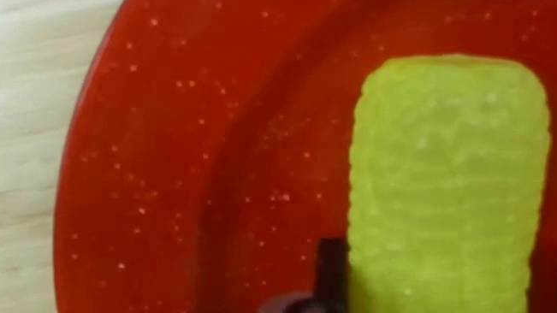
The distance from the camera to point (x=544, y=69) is 6 in.
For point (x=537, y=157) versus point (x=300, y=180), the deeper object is point (x=300, y=180).
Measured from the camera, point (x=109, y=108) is 6 in away.
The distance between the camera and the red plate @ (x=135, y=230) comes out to 6 in.
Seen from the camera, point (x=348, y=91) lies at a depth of 6 in.
